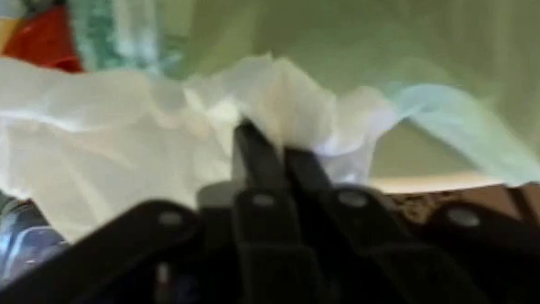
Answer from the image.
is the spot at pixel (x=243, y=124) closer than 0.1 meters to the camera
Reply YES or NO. NO
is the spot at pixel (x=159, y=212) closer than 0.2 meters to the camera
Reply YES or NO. YES
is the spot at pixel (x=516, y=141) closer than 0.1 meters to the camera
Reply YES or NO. NO
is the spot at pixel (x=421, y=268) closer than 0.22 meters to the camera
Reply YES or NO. YES
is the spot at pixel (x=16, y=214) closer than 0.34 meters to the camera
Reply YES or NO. NO
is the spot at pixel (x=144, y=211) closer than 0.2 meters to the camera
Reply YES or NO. YES
